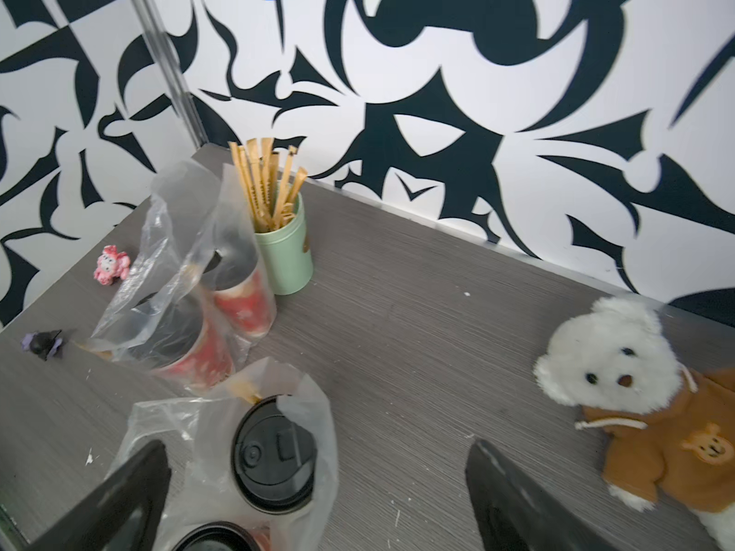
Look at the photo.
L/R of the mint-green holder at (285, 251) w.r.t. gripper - left
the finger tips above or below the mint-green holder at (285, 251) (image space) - below
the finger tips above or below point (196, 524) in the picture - above
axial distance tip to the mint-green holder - 36 centimetres
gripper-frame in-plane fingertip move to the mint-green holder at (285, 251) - 6 centimetres to the left; 8 centimetres down
